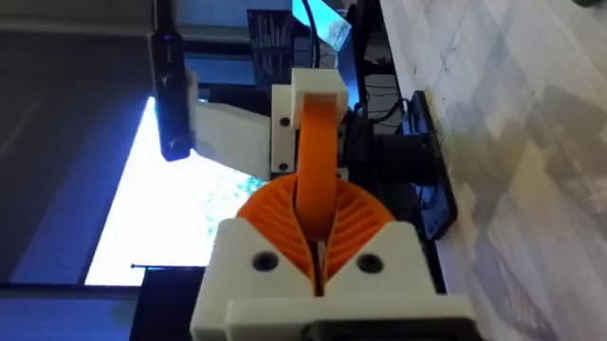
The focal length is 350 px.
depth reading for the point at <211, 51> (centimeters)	476
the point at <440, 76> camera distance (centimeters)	44
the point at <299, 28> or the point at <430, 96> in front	point at <430, 96>
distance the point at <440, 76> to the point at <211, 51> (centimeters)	480
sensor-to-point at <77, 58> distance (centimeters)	407
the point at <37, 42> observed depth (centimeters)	412
